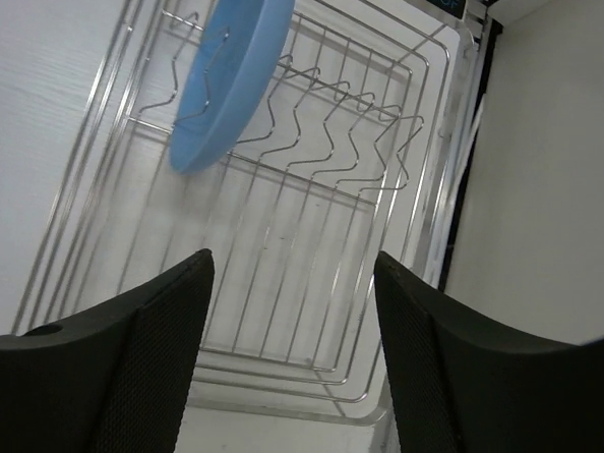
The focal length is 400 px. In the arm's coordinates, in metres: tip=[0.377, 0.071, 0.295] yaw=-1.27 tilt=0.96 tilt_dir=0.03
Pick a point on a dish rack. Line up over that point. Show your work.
Dish rack: pixel (325, 182)
Spot straight below the gripper: (205, 236)
Offset right in the image ≈ 0.134 m
Offset up in the image ≈ 0.061 m
Image right, in the arm's axes = (cos(yaw), sin(yaw)) = (cos(-1.27), sin(-1.27)) = (0.296, -0.955)
Image up, in the arm's axes = (-sin(yaw), cos(yaw)) = (0.955, 0.296)
Move = offset right × image right + offset up × image up = 0.134 × (0.296, -0.955) + 0.061 × (0.955, 0.296) = (0.098, -0.110) m
Goal = tip + move = (0.377, 0.071) + (0.098, -0.110) = (0.475, -0.039) m
Length of the move = √(0.098² + (-0.110)²) = 0.147 m
Lined up before the move (within 0.02 m)? 0.147 ≥ 0.02, so no
